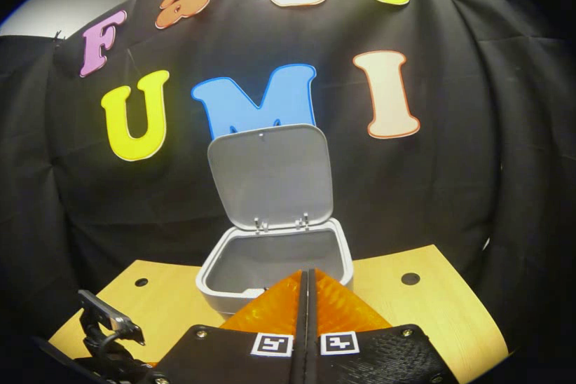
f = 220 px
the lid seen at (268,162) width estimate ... 19 cm
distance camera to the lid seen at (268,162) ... 34 cm
